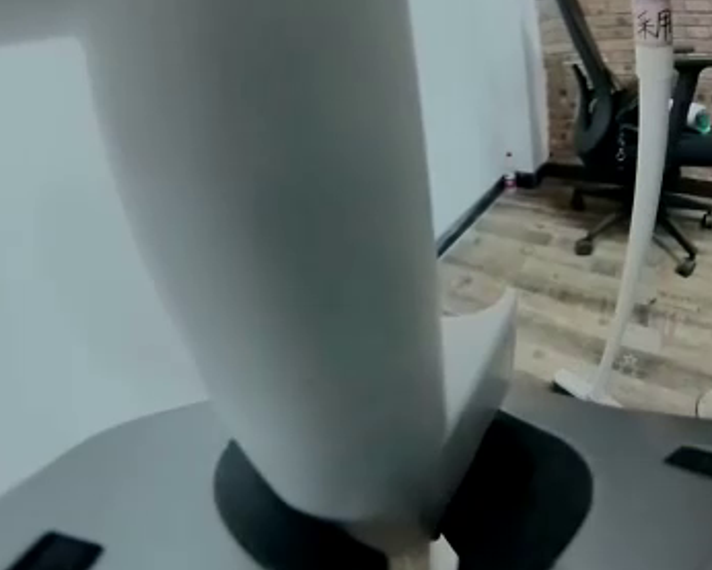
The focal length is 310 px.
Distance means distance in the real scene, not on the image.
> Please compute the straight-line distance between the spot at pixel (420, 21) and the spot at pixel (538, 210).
Straight line: 1.00 m.
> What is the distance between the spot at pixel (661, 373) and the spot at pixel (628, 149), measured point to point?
Roughly 0.66 m.
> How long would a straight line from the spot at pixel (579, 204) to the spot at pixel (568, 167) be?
They're about 0.36 m apart.
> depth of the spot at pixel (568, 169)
Roughly 1.39 m.
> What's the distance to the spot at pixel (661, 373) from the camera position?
Its depth is about 0.61 m.
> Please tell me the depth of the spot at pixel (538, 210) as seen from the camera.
1.29 m from the camera.
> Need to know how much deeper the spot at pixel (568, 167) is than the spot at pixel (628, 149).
Roughly 0.71 m.
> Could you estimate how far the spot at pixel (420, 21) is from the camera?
Around 0.78 m.
